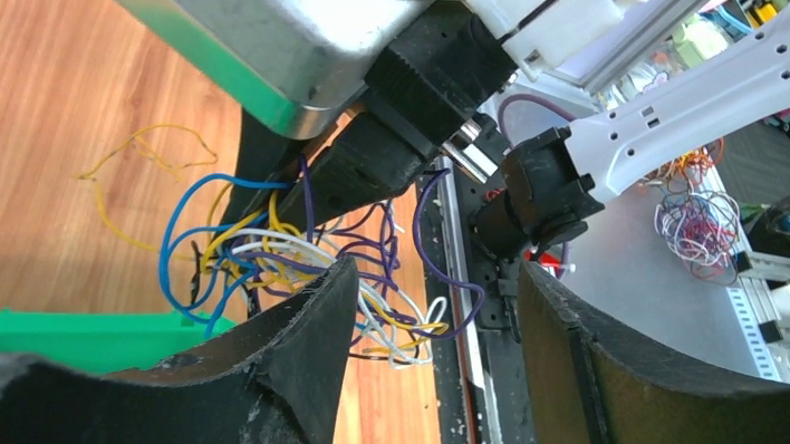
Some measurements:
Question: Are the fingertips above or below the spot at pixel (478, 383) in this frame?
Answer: The fingertips appear above the spot at pixel (478, 383) in the frame.

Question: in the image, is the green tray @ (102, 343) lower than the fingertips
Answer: Yes.

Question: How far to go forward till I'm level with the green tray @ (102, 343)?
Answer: It's 2.7 cm.

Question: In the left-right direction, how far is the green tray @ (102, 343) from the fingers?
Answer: Best guess: 18.3 cm to the left.

